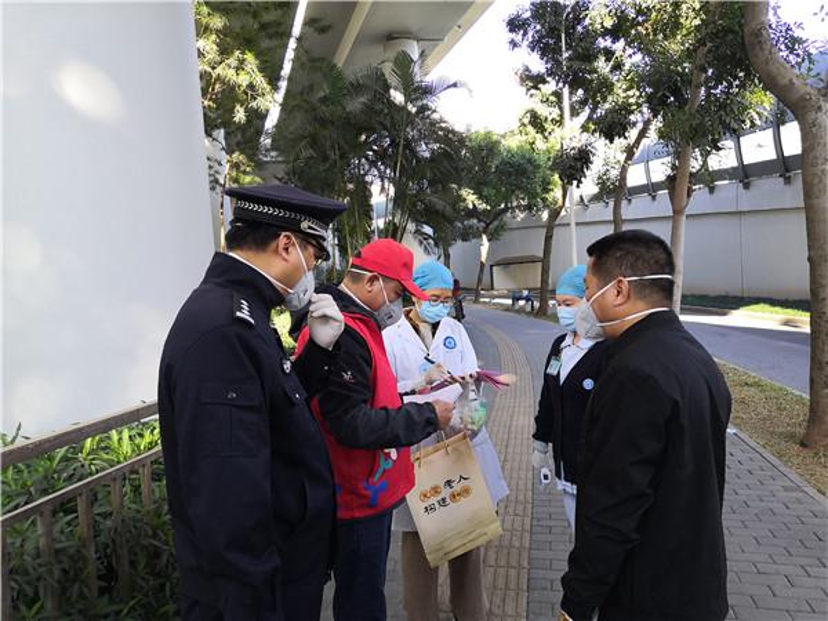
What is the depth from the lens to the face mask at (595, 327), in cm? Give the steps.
Edge pixels: (575, 323), (672, 280)
Real size across the view ≈ 24.7 cm
Size in pixels = sqrt((672 - 575)^2 + (323 - 280)^2) = 106 px
Focal length ≈ 650 px
Depth = focal length * real size / size in pixels = 650 * 24.7 / 106 = 151.5 cm
